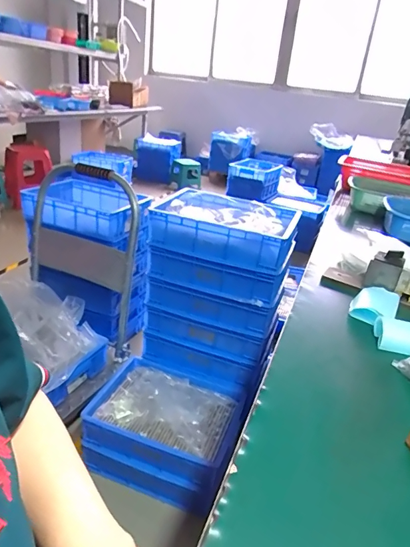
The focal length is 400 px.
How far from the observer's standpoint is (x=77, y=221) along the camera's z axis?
1414mm

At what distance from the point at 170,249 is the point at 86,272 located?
1.203ft

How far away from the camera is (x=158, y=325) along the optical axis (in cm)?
131.3

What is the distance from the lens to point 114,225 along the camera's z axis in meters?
1.415

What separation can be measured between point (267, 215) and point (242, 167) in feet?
5.639

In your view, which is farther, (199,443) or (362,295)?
(199,443)

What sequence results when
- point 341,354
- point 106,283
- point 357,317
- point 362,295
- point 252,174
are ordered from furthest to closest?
point 252,174 → point 106,283 → point 362,295 → point 357,317 → point 341,354

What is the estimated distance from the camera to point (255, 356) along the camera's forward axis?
47.84 inches

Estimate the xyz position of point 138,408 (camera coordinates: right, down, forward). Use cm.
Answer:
(-19.4, 39.1, 117.4)

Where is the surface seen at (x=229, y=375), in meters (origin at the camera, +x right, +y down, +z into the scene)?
(0.077, 0.323, 1.278)

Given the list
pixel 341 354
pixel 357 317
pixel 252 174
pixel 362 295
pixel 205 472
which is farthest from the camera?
pixel 252 174

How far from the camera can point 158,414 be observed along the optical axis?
1.138 metres

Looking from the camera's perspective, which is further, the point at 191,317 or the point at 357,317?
the point at 191,317

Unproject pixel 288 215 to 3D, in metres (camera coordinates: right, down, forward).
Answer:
(0.267, -0.186, 1.294)

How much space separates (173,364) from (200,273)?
1.152ft

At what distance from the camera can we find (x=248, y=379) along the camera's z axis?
4.123ft

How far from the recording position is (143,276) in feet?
5.525

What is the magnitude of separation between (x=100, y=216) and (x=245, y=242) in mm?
551

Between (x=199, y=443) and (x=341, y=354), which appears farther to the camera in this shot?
(x=199, y=443)

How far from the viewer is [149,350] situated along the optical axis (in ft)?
4.419

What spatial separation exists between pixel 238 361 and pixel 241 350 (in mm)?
41

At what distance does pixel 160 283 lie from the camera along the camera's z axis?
1.268 meters

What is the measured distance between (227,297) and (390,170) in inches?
32.34
